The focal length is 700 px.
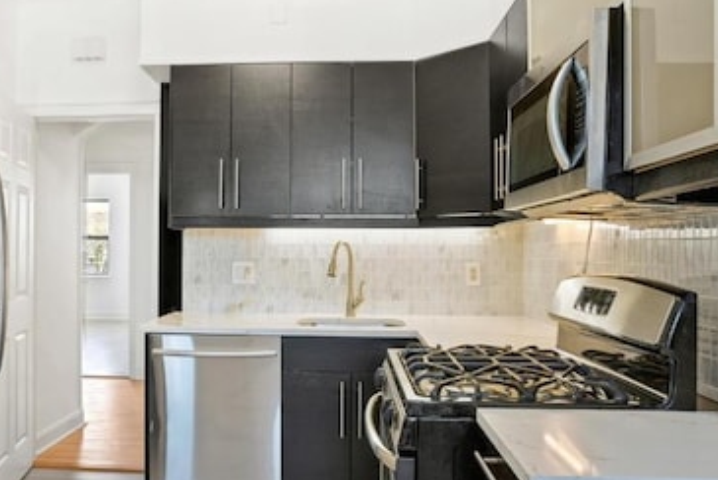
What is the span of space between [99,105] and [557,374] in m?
2.95

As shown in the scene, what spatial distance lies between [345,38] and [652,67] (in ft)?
7.62

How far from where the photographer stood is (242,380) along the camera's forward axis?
10.4 ft

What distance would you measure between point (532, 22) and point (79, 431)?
3944mm

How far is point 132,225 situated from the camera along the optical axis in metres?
6.28

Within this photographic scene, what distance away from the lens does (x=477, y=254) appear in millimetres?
3667

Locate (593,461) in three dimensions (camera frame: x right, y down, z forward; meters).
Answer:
(0.37, 0.36, 1.16)

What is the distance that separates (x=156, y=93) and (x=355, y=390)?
6.40 feet

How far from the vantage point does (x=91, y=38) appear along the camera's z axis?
12.4ft

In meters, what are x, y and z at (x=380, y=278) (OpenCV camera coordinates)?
(0.11, 0.20, 3.67)

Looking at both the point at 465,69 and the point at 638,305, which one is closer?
the point at 638,305

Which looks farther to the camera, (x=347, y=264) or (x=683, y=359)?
(x=347, y=264)

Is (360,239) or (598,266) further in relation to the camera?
(360,239)

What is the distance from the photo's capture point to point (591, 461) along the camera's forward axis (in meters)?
1.16

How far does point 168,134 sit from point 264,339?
1.32 meters

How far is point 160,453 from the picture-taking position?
315cm

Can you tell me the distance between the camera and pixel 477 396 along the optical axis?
5.61ft

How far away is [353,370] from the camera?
3176mm

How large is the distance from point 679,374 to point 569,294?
0.65m

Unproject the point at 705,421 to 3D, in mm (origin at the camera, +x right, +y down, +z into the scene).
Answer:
(680, 361, 1450)

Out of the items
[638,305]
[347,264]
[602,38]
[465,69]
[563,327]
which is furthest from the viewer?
[347,264]

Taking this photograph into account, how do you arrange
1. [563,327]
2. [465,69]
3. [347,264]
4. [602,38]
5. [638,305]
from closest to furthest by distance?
[602,38], [638,305], [563,327], [465,69], [347,264]

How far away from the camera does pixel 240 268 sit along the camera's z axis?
3.69m
